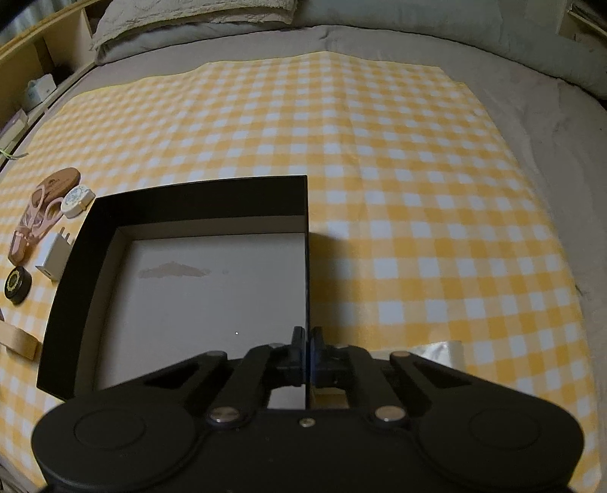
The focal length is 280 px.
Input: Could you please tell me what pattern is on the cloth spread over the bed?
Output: Yellow and white checks
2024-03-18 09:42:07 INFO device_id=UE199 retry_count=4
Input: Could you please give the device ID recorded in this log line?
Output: UE199
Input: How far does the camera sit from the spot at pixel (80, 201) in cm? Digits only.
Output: 27.8
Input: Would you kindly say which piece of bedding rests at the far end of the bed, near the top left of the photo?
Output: A pillow
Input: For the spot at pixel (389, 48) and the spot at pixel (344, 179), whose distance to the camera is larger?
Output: spot at pixel (389, 48)
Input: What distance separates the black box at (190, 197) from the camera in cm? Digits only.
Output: 19.7
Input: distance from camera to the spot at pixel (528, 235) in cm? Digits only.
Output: 24.3
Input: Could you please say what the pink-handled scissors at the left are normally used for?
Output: Cutting things
